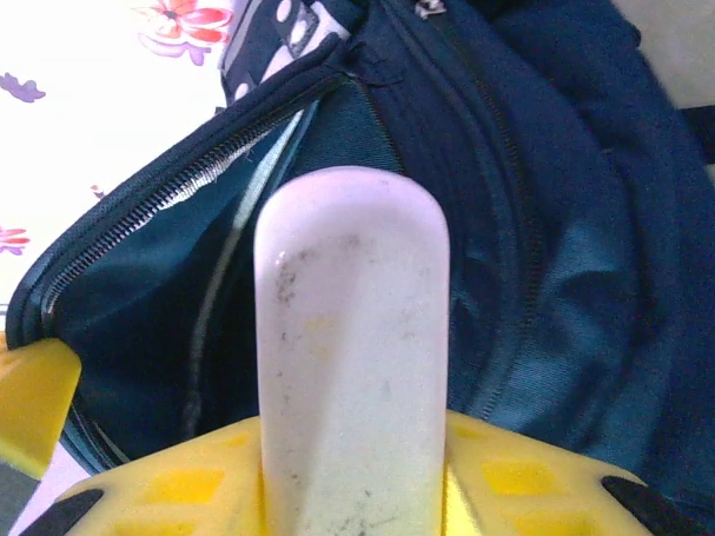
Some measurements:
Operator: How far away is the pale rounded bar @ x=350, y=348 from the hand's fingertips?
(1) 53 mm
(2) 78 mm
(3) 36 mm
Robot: 3
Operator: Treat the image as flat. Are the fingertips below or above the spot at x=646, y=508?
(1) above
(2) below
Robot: 1
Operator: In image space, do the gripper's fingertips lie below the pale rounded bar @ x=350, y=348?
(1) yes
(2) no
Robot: 1
